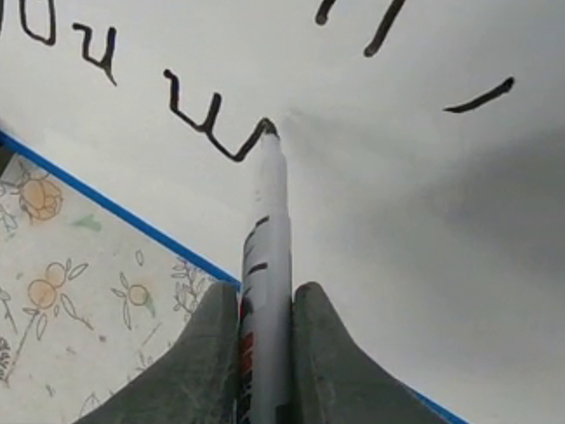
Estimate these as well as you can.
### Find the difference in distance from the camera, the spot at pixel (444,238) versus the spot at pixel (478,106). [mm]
My estimate is 31 millimetres.

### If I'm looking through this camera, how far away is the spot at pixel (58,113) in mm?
253 millimetres, roughly.

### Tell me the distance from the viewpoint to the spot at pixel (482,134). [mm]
The camera is 170 millimetres from the spot at pixel (482,134).

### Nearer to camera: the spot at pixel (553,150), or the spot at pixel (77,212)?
the spot at pixel (553,150)

